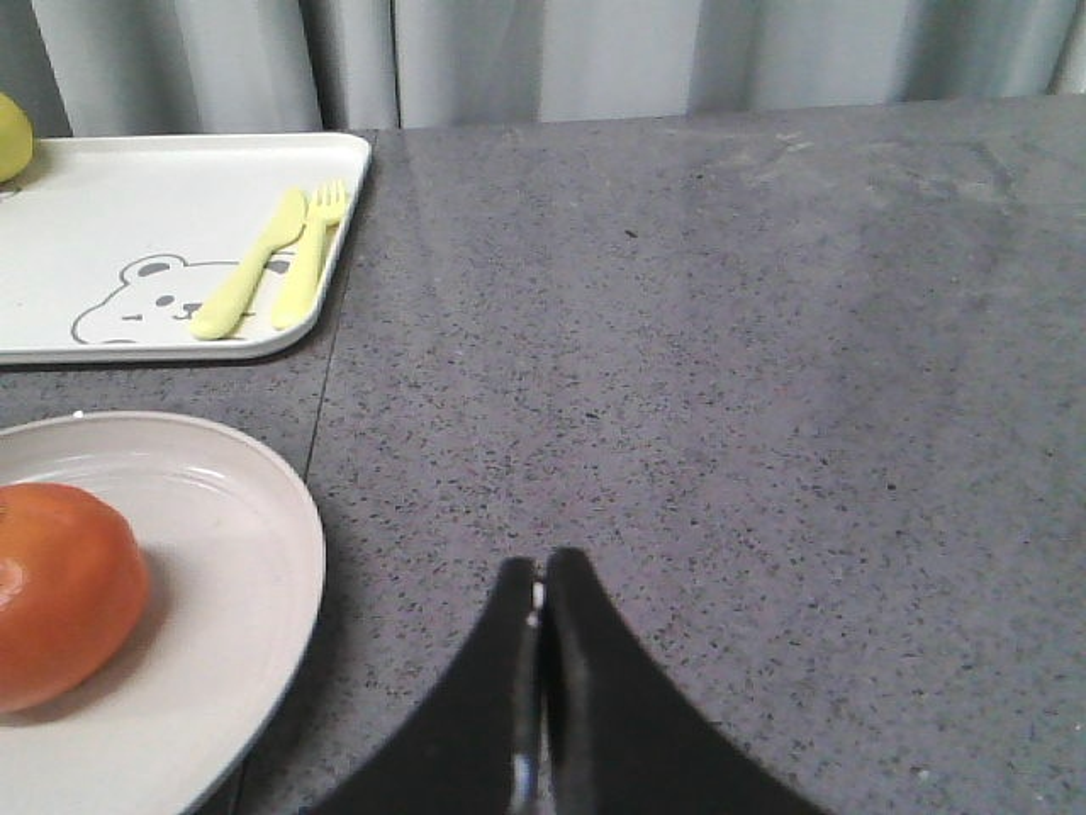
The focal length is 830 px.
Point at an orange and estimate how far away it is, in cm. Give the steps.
Location: (73, 569)
Endpoints: (74, 488), (74, 685)
Size in the image = 685 − 488 = 197 px
Actual size ≈ 6.1 cm
Distance = focal length × actual size ÷ size in the image = 830 × 6.1 ÷ 197 = 25.7 cm
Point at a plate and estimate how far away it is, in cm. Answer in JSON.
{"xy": [145, 739], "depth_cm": 26.1}
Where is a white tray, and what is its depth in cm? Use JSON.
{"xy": [123, 230], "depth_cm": 51.5}
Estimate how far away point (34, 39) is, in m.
0.625
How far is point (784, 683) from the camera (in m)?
0.270
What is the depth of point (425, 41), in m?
0.620
